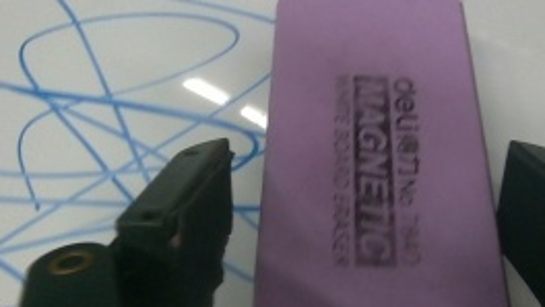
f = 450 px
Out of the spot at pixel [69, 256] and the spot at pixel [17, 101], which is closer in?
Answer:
The spot at pixel [69, 256].
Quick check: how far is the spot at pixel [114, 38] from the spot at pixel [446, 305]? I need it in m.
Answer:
~0.139 meters.
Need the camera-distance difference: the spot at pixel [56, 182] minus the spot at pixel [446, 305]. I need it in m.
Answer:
~0.065 meters.
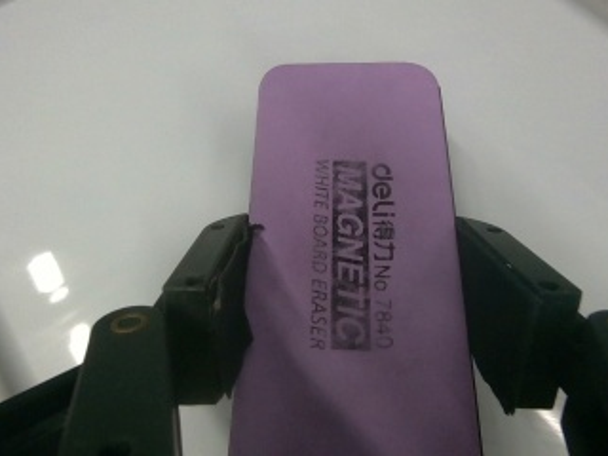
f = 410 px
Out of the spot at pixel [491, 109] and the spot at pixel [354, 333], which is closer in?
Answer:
The spot at pixel [354, 333].
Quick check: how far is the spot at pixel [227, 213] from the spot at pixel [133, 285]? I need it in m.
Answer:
~0.035 meters.
